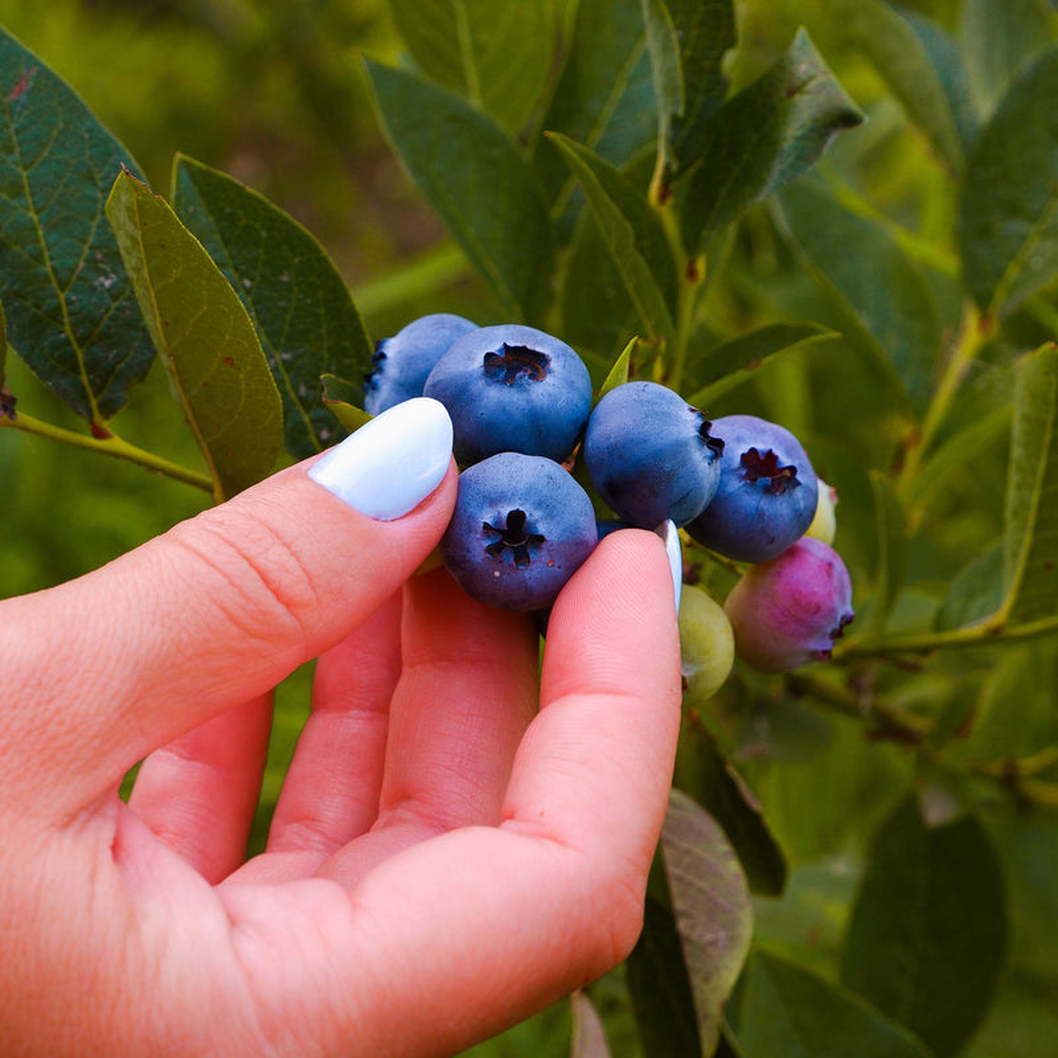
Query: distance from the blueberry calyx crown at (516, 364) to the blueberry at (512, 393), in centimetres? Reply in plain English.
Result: The blueberry calyx crown at (516, 364) and the blueberry at (512, 393) sit about 0.3 centimetres from each other.
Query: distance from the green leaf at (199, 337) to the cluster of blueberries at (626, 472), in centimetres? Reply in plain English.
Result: The green leaf at (199, 337) and the cluster of blueberries at (626, 472) sit about 4.8 centimetres from each other.
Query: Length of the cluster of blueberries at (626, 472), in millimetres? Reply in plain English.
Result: At its longest, the cluster of blueberries at (626, 472) measures roughly 54 millimetres.
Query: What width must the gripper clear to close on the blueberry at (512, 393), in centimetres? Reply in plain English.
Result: The estimated width of the blueberry at (512, 393) is 1.7 centimetres.
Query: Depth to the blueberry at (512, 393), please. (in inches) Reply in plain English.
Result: The z-distance from the camera to the blueberry at (512, 393) is 6.8 inches.
